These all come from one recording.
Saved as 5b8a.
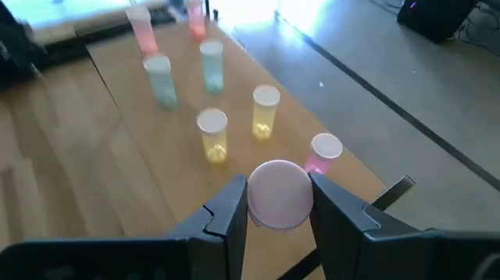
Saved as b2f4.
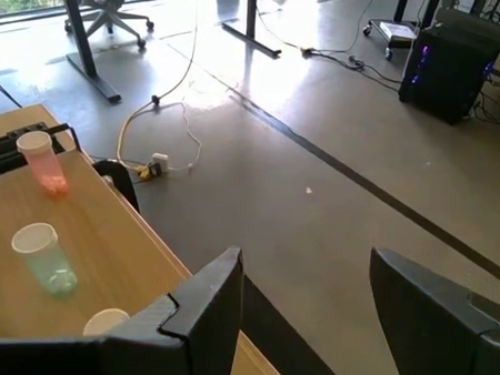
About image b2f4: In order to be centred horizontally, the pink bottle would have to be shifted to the right.
